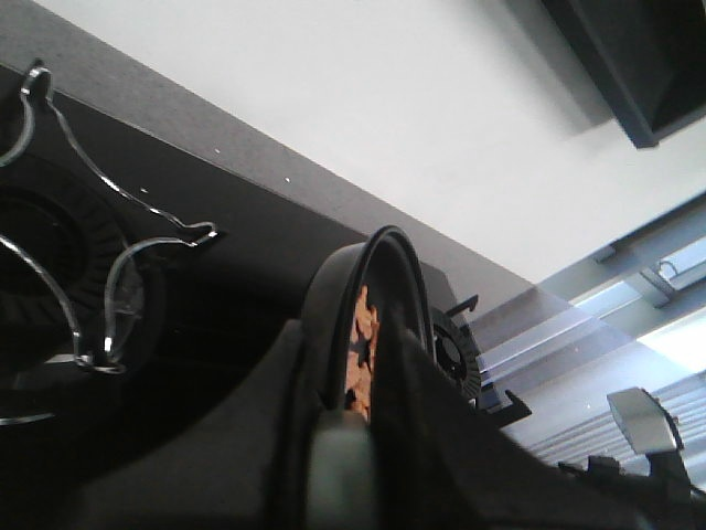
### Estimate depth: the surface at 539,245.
Around 105.4 centimeters

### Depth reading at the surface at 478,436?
Around 7.8 centimeters

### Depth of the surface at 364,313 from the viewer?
Around 23.5 centimeters

